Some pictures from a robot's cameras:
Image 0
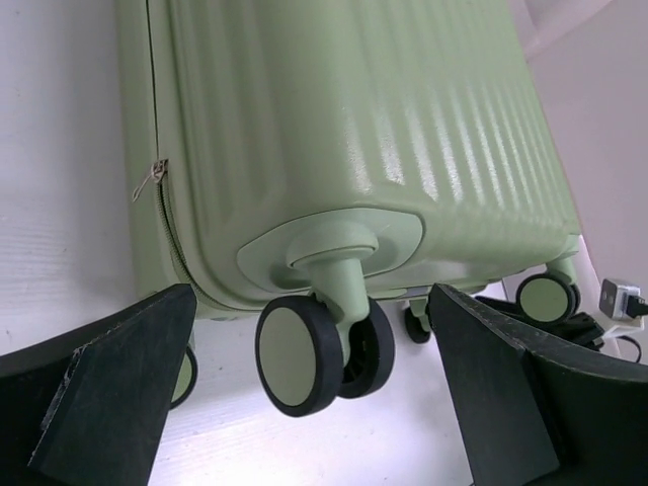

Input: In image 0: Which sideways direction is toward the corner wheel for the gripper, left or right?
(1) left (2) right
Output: (2) right
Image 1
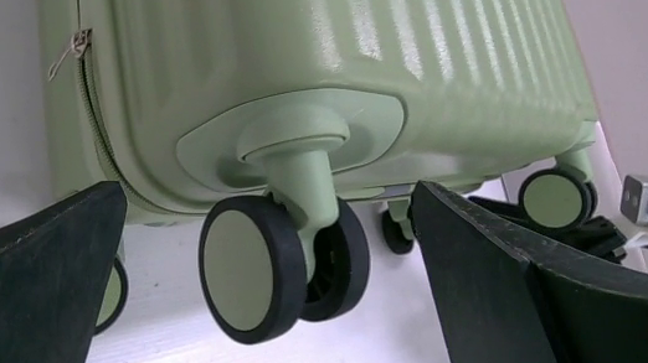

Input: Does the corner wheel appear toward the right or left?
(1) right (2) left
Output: (1) right
